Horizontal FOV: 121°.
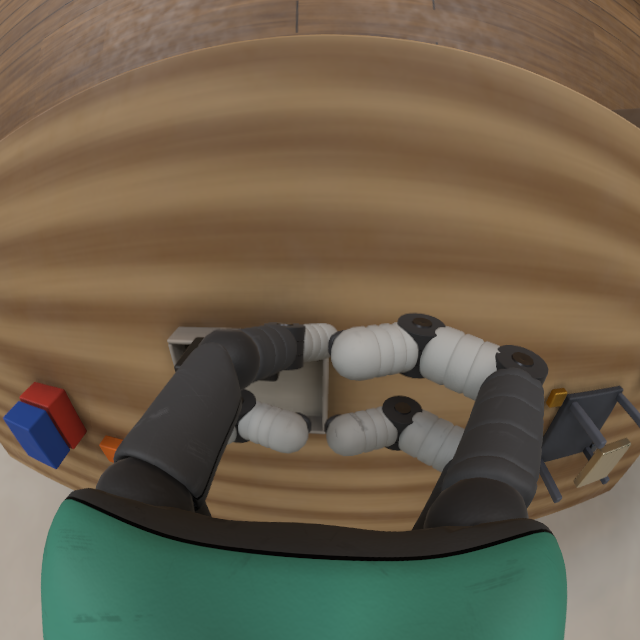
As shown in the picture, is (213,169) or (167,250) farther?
(167,250)

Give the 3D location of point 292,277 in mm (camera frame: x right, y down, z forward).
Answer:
(-15, -23, 162)

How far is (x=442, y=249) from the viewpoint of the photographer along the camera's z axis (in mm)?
151

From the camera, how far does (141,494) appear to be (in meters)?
0.036

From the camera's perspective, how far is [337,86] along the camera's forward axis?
0.380ft

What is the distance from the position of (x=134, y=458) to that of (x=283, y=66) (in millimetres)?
165

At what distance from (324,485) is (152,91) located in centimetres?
32.3

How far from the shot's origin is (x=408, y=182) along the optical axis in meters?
0.136

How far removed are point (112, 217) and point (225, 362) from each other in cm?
14.9

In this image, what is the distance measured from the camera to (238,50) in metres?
0.106

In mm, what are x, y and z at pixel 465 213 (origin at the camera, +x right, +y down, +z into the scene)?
(77, -57, 141)

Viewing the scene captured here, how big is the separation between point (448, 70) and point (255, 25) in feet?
3.255

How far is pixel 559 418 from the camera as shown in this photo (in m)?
0.199

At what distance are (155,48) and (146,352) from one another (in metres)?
1.150

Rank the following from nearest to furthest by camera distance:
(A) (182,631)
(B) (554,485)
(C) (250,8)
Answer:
(A) (182,631)
(B) (554,485)
(C) (250,8)

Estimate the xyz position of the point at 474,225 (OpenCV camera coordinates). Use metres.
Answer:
(0.084, -0.051, 0.143)

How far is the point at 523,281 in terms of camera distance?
155 millimetres

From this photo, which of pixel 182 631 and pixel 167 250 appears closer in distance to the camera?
pixel 182 631

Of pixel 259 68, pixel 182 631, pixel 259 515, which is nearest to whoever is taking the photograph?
pixel 182 631

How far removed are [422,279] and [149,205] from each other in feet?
0.525

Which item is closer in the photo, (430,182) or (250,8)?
(430,182)

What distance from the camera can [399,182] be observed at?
137 millimetres

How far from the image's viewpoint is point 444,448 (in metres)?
0.093
